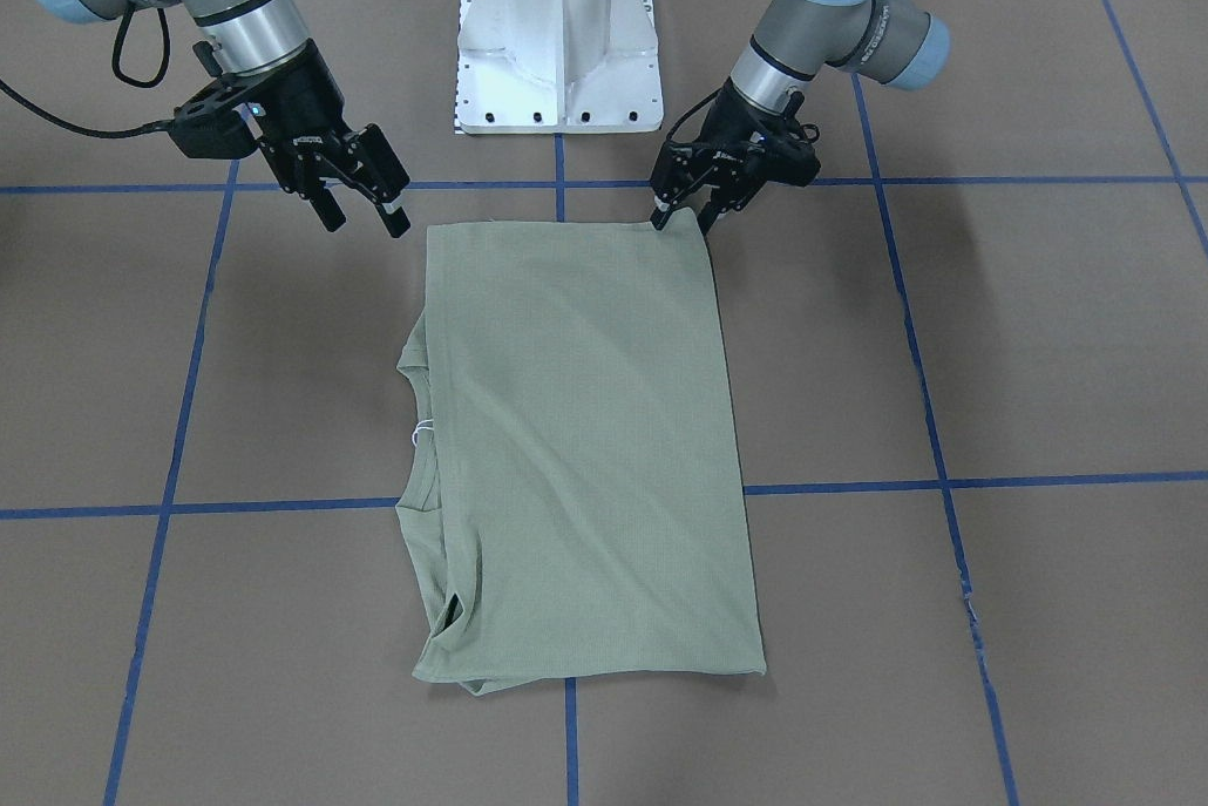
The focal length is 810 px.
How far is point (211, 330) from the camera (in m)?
0.890
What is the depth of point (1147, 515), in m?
0.851
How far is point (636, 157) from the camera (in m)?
1.019
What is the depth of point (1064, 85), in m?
1.113
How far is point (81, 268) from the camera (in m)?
0.920
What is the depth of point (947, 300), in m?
0.958
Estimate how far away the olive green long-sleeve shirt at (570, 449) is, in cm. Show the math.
Actual size ≈ 35.0 cm
Opposite edges: (404, 461), (737, 437)
Apparent size = √((737 − 404)² + (461 − 437)²) = 334 px
Distance from the camera = focal length × actual size ÷ apparent size = 810 × 35.0 ÷ 334 = 84.9 cm
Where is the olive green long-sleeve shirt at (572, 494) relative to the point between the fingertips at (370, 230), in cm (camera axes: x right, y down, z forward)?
19.3, 25.8, 3.0
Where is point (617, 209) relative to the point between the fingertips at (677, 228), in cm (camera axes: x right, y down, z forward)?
-7.1, -2.9, 3.2
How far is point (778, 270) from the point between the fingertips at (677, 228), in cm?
13.0
